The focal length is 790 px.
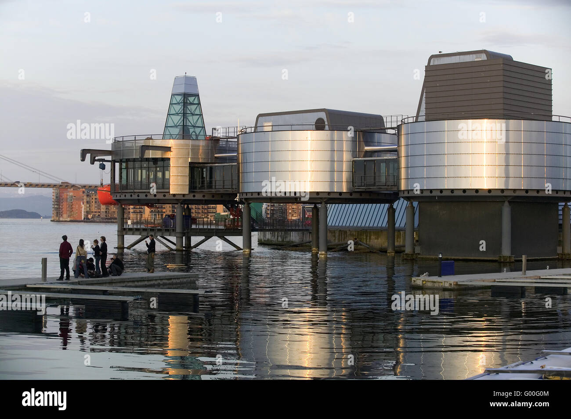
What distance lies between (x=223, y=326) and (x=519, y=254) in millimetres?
49125

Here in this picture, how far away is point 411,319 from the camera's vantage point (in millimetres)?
29734

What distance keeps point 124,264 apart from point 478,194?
30386 millimetres

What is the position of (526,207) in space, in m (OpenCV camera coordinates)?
(21.94, -0.14, 71.69)

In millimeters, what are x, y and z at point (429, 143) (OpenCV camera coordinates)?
(12718, -5788, 69375)

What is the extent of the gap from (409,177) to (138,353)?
51.2 metres

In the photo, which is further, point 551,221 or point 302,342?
point 551,221

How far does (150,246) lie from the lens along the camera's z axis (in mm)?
49094

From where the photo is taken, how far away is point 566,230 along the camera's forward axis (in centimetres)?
7700

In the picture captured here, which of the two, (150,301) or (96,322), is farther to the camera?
(150,301)

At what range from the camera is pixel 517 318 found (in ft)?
99.3

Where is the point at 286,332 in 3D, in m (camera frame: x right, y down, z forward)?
(0.04, 4.10, 26.27)

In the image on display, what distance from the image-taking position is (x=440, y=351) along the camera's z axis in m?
22.4

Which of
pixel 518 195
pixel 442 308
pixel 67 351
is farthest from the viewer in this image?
pixel 518 195

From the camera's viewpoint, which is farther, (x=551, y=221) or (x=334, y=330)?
(x=551, y=221)

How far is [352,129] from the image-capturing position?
78.4m

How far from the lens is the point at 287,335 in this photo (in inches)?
1007

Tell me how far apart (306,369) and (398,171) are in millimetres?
54939

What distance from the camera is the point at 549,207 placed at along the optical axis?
74.6 metres

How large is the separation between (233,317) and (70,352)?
8.71 m

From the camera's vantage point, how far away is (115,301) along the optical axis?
31250mm

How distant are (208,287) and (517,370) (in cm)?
2934

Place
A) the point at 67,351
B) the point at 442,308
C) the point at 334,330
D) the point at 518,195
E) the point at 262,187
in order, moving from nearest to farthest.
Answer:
1. the point at 67,351
2. the point at 334,330
3. the point at 442,308
4. the point at 518,195
5. the point at 262,187
